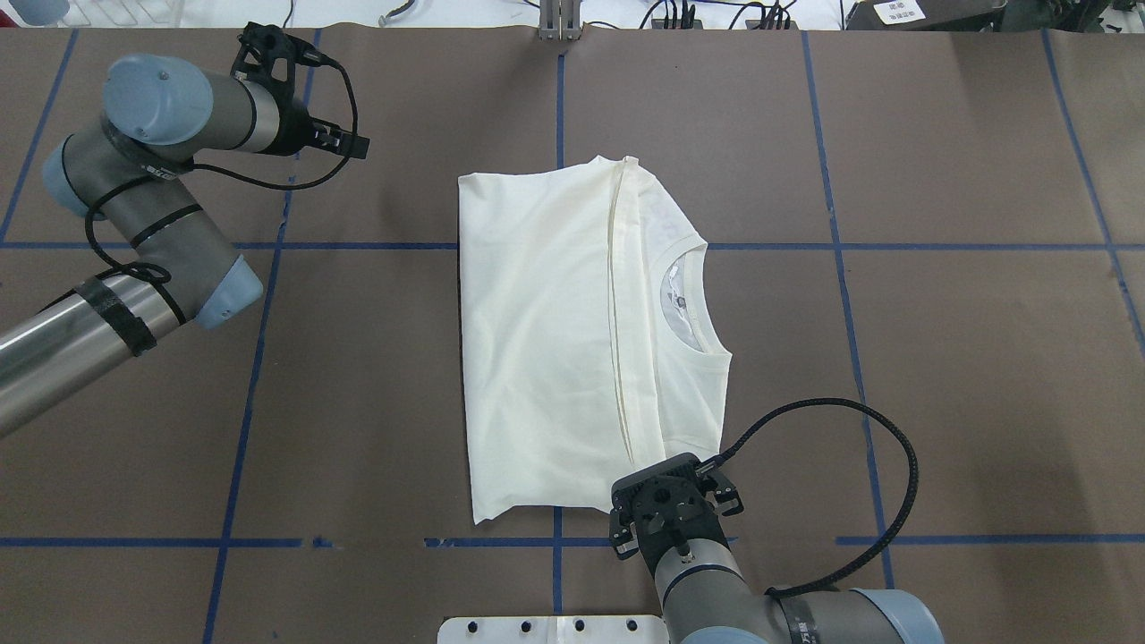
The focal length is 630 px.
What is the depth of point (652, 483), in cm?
55.5
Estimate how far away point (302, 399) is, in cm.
81.7
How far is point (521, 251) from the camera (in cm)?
86.9
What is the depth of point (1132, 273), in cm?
89.4
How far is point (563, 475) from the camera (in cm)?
75.4
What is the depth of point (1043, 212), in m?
0.93
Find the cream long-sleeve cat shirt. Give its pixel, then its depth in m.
(596, 365), 0.826 m
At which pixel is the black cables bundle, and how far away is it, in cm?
(773, 15), 112.5 cm
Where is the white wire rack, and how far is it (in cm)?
(80, 12), 115.7 cm
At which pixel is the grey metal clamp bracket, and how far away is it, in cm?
(559, 20), 99.0 cm
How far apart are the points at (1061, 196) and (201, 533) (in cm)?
127.4
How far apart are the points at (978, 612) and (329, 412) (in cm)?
82.7
